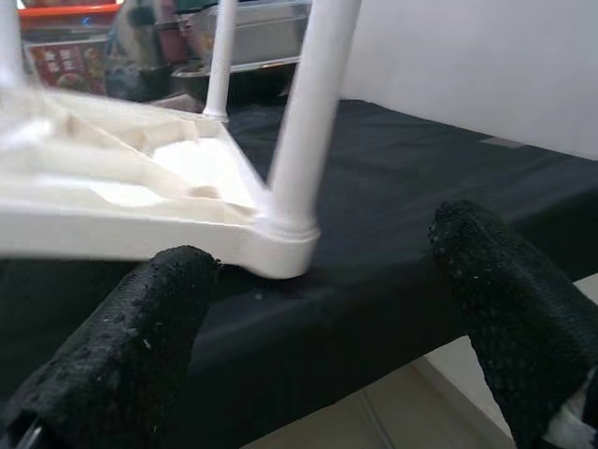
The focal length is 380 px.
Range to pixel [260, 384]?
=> 28.5 cm.
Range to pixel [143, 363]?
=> 6.4 cm.
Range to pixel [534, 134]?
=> 56.0 cm.
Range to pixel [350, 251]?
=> 33.3 cm.
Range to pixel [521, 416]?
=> 6.5 cm.
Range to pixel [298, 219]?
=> 28.9 cm.
